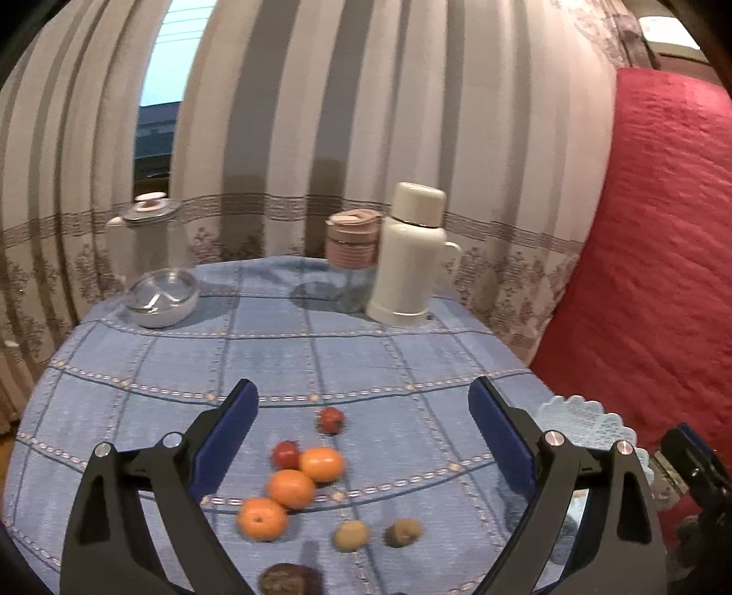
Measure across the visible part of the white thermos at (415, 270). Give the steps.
Physical size ≈ 24.4 cm
Edges: (405, 326), (432, 187)
Size in pixels = √((432 - 405)² + (326 - 187)²) = 142 px
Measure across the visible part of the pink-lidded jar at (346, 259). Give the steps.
Physical size ≈ 8.6 cm
Edges: (326, 258), (377, 262)
Size in pixels = √((377 - 326)² + (262 - 258)²) = 51 px
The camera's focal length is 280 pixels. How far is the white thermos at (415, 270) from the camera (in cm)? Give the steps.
Depth = focal length × physical size / size in pixels = 280 × 24.4 / 142 = 48.1 cm
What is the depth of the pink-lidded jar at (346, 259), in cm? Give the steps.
Depth = focal length × physical size / size in pixels = 280 × 8.6 / 51 = 47.2 cm
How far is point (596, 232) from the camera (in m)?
0.85
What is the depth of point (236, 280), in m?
0.53
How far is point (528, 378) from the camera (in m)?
0.41
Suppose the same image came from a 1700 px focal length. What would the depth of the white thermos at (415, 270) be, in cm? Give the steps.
Depth = focal length × physical size / size in pixels = 1700 × 24.4 / 142 = 292.1 cm
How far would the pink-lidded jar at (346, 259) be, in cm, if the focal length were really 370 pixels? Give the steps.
Depth = focal length × physical size / size in pixels = 370 × 8.6 / 51 = 62.4 cm
